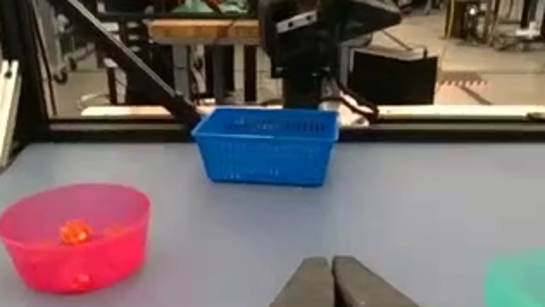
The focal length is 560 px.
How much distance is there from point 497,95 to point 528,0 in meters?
1.605

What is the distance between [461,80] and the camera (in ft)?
14.071

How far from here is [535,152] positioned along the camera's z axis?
2.315 ft

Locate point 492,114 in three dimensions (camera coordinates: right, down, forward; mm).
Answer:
(319, -55, 817)

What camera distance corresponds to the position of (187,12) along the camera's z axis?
2144mm

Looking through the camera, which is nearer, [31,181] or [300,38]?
[300,38]

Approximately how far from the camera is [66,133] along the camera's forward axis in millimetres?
752

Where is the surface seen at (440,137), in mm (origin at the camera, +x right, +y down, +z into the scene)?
(226, -21, 758)

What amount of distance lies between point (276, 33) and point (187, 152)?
0.721ft

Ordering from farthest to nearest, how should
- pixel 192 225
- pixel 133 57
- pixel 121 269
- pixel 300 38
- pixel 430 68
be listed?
1. pixel 430 68
2. pixel 133 57
3. pixel 300 38
4. pixel 192 225
5. pixel 121 269

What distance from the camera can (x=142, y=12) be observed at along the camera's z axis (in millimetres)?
2278

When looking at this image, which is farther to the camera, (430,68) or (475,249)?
(430,68)

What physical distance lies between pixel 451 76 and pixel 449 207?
159.17 inches

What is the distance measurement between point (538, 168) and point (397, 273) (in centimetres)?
32.6

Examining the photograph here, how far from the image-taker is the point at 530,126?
0.767 meters

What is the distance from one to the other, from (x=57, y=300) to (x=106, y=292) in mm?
33

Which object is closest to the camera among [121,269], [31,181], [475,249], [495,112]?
[121,269]

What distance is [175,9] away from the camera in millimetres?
2260

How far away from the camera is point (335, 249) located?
1.512 feet

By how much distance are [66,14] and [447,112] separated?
542 mm

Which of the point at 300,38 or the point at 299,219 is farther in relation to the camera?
the point at 300,38

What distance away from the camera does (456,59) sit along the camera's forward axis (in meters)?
4.950

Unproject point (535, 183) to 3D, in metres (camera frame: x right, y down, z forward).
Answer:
(0.286, 0.033, 0.607)
